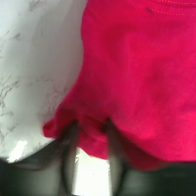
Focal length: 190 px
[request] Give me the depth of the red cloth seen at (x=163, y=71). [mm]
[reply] 142
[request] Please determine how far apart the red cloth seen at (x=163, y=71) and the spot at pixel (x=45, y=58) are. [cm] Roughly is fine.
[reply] 9
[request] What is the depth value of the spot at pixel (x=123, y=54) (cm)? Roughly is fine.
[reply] 13
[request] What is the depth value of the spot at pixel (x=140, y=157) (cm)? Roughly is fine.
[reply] 8
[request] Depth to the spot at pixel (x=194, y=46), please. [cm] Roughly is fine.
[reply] 14
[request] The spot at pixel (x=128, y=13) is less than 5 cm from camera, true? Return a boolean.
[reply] False
